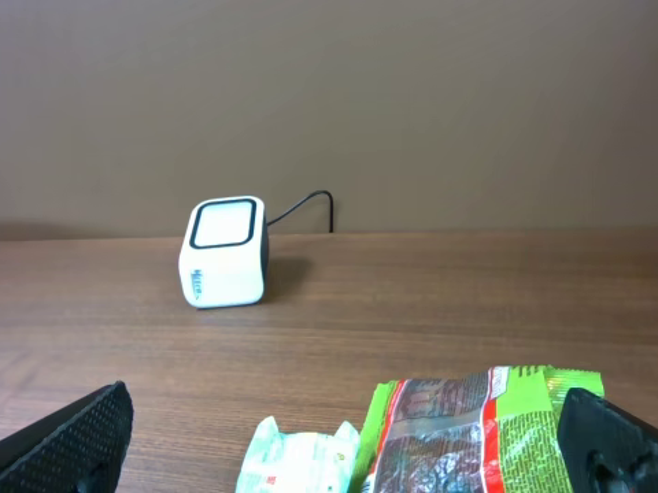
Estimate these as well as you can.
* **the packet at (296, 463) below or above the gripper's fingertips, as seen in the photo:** Below.
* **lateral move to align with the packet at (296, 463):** Left by 3.0 cm.
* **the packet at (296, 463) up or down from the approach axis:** Down.
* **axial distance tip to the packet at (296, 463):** 11.4 cm.
